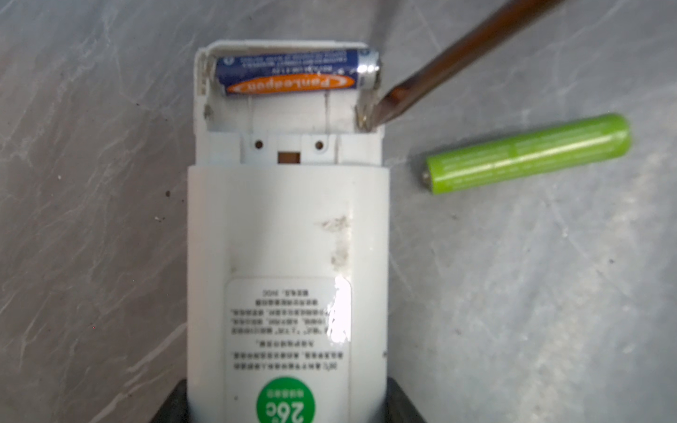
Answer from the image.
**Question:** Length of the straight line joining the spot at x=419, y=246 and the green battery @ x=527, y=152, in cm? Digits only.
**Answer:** 3.4

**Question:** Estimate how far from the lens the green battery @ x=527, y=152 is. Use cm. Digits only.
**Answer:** 8.6

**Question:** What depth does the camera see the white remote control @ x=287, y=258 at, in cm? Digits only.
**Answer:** 7.9

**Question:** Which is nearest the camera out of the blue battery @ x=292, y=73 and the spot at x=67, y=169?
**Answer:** blue battery @ x=292, y=73

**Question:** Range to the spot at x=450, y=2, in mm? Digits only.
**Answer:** 97

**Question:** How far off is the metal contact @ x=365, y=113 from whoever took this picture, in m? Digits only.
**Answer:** 0.091

